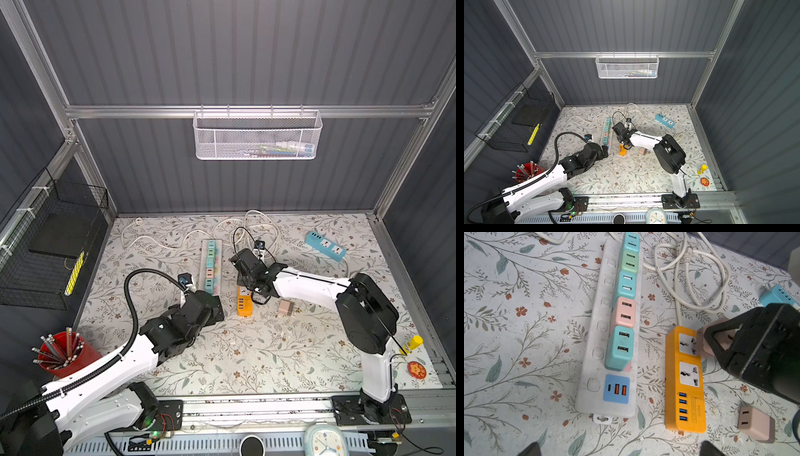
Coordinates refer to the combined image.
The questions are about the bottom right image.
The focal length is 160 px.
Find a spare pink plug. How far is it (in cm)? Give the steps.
Position in the image: (757, 424)
Opposite edges: (750, 436), (762, 412)
Size in the image = sqrt((762 - 750)^2 + (436 - 412)^2) = 27 px
True size: about 4.4 cm
Depth = focal length * true size / size in the image = 160 * 4.4 / 27 = 26.1 cm
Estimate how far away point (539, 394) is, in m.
0.215
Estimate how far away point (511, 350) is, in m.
0.225
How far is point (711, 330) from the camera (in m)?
0.214
